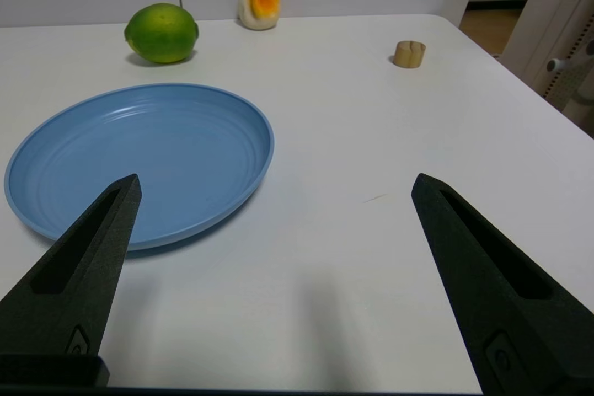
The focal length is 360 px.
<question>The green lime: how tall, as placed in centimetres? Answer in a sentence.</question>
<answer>It stands 6.0 centimetres high.</answer>
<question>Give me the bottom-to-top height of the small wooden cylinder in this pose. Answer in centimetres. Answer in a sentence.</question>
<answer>It stands 2.2 centimetres high.</answer>
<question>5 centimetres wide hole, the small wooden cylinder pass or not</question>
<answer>Yes</answer>
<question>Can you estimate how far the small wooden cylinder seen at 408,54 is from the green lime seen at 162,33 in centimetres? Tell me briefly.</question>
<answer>28.2 centimetres</answer>
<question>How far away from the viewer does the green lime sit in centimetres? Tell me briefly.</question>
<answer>Looks like 40.5 centimetres.</answer>
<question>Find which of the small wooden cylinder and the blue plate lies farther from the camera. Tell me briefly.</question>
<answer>Probably the small wooden cylinder.</answer>
